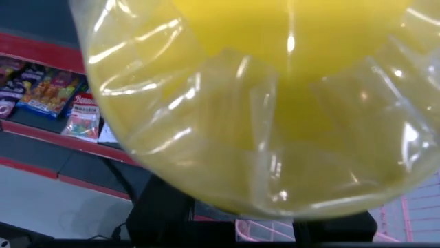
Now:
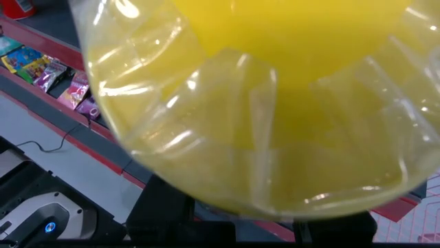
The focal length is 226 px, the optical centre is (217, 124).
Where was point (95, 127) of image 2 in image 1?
[11, 127]
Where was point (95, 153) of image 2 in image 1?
[20, 163]
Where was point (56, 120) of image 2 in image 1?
out of view
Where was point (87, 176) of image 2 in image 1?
[14, 192]
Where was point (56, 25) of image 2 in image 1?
out of view
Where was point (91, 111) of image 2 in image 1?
[1, 110]
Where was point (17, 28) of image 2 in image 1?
out of view
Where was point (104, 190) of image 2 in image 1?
[38, 201]
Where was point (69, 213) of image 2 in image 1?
out of view
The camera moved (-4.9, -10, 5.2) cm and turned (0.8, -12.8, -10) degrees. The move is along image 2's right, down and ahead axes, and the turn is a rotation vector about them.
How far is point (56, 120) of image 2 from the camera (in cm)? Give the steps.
In image 1: out of view, so can't triangulate
Depth ≈ 138.3 cm
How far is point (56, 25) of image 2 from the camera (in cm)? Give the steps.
In image 1: out of view, so can't triangulate
Depth ≈ 49.6 cm
